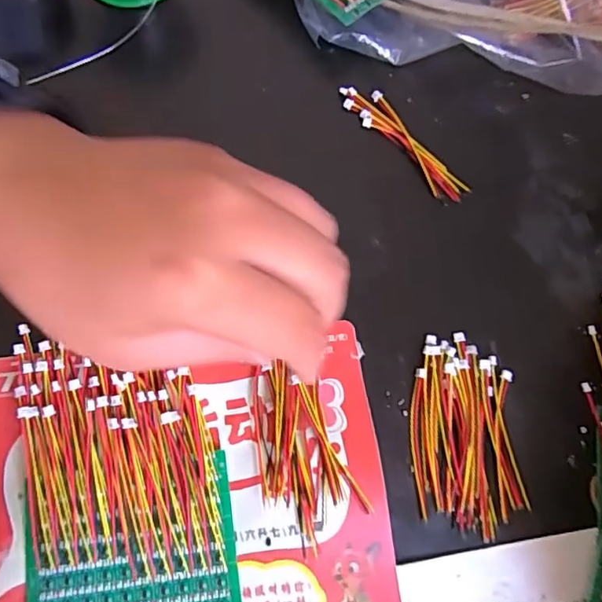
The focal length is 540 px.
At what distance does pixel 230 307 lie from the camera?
6.34 inches

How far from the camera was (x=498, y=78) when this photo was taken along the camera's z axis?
1.112 feet

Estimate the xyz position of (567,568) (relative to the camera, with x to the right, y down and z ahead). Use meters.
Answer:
(0.126, 0.128, 0.279)

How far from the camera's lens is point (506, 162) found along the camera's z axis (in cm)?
32.7

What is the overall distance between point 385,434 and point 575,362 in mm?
110

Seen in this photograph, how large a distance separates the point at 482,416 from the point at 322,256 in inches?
5.93

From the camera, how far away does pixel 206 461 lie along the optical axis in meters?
0.261

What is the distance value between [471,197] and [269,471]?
0.188 metres

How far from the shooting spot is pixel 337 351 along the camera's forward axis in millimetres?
286

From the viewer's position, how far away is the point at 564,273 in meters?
0.316

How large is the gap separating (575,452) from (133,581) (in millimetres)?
225

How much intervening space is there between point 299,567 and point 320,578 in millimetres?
10

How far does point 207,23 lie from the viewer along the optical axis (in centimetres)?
34.9

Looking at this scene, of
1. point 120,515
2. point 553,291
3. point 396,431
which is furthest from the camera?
point 553,291

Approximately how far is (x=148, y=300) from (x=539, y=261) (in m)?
0.237

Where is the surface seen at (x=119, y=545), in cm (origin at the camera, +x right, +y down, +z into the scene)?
(-8.5, 11.2, 24.8)

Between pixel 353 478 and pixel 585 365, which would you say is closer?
pixel 353 478

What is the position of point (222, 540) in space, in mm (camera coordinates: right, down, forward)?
(-39, 111, 255)

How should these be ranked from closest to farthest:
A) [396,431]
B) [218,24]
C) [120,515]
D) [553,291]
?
1. [120,515]
2. [396,431]
3. [553,291]
4. [218,24]

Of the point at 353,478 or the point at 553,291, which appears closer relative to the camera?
the point at 353,478

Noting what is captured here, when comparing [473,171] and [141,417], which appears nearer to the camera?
[141,417]

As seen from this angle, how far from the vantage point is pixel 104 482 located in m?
0.252

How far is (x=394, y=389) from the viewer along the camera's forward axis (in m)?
0.287
